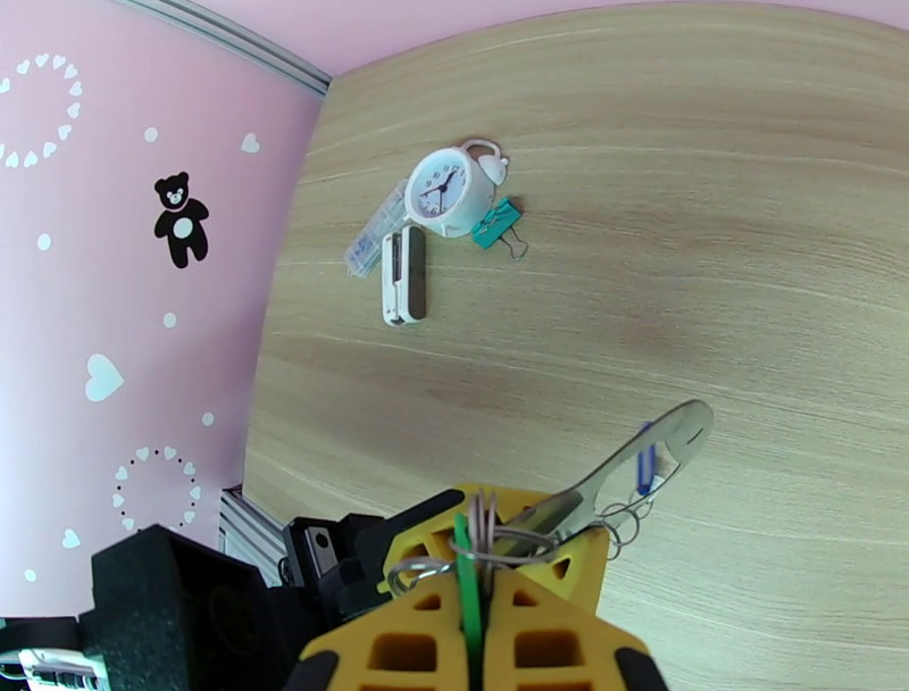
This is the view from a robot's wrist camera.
Estimate the stapler at (402,246)'s real width, not how big it looks in the image. [inches]
Answer:
1.8
How far back from the lens is the teal clip at (503,214)? [inches]
Answer:
17.4
